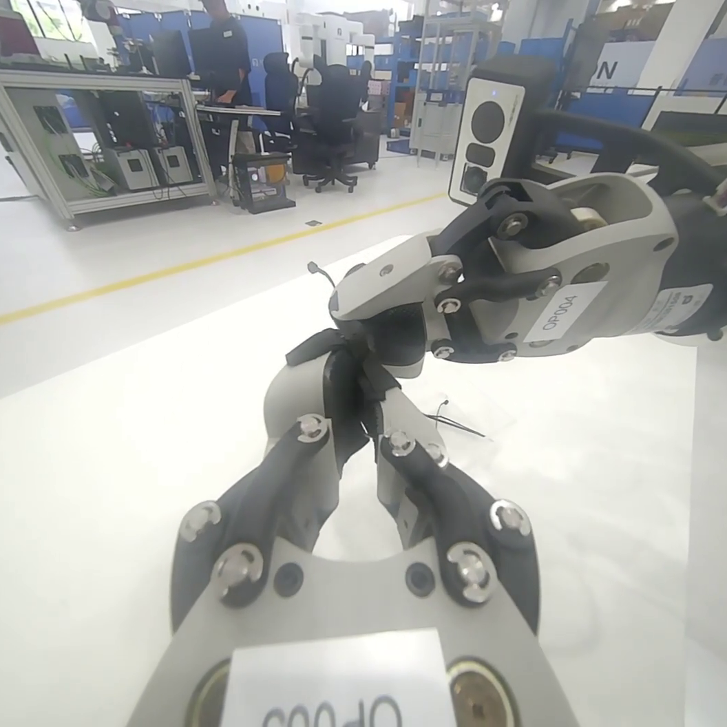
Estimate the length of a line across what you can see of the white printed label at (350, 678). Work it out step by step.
Physical span ≈ 3.4 cm
Opposite edges: (227, 678), (447, 678)
Span in the image = 447 - 227 = 220 px
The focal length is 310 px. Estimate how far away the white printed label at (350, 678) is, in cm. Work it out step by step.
Depth = focal length * physical span / span in the image = 310 * 3.4 / 220 = 4.8 cm
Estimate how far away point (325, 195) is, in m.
3.415
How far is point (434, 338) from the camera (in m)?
0.138
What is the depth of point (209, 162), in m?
2.823
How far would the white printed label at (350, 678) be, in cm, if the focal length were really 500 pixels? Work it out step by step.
Depth = focal length * physical span / span in the image = 500 * 3.4 / 220 = 7.7 cm
